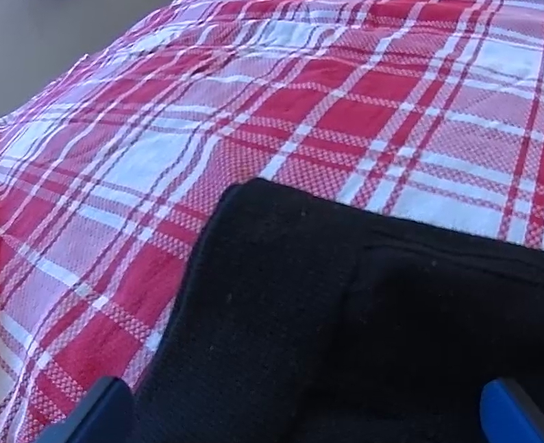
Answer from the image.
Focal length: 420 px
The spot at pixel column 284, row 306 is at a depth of 12 centimetres.
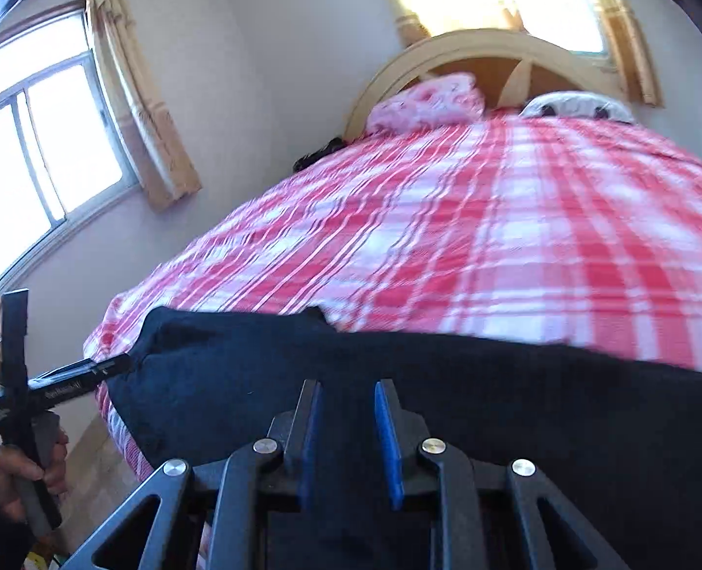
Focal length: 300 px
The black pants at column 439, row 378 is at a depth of 14 centimetres.
